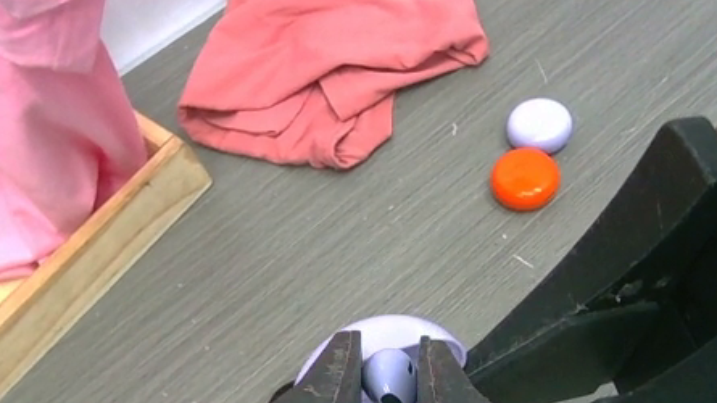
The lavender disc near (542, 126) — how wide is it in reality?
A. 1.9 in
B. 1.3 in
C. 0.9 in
A
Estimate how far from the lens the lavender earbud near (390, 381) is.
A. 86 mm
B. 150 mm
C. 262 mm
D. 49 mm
B
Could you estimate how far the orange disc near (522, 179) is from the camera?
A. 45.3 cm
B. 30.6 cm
A
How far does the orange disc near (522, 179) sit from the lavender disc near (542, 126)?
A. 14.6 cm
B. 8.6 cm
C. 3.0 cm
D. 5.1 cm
D
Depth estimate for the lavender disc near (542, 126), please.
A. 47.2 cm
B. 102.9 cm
A
